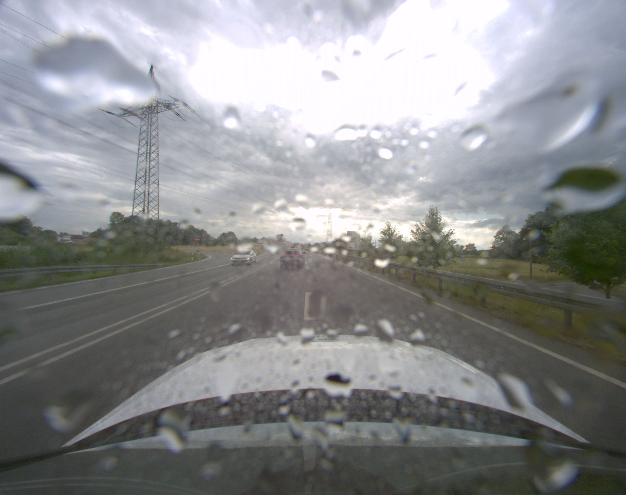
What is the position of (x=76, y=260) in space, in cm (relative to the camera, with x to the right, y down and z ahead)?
(-2164, 127, 2100)

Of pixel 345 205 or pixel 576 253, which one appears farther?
pixel 345 205

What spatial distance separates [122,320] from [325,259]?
81.0ft

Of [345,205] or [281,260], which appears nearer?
[281,260]

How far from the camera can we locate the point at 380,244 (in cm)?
2908

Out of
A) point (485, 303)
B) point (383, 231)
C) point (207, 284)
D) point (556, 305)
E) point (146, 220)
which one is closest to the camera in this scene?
point (556, 305)

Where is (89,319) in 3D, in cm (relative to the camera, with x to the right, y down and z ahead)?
(-522, 166, 536)

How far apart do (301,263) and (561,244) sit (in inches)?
498

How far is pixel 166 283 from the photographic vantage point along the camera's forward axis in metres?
10.9

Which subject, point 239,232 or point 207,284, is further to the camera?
point 239,232

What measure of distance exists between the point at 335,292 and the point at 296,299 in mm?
1567

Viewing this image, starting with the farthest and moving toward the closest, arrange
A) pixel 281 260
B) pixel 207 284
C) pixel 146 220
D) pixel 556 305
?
pixel 146 220
pixel 281 260
pixel 207 284
pixel 556 305

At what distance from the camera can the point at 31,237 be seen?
78351 mm

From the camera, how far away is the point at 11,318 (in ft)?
17.6

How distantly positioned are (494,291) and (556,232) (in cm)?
521

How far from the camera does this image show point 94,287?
33.1ft

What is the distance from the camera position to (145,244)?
46926 millimetres

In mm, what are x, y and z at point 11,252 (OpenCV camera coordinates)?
(-23353, 457, 17874)

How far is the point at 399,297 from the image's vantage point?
7104 mm

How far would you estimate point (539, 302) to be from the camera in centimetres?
447

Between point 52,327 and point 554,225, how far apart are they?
46.6 ft

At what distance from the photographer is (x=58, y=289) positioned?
9.52 meters

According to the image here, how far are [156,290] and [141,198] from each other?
37922 millimetres
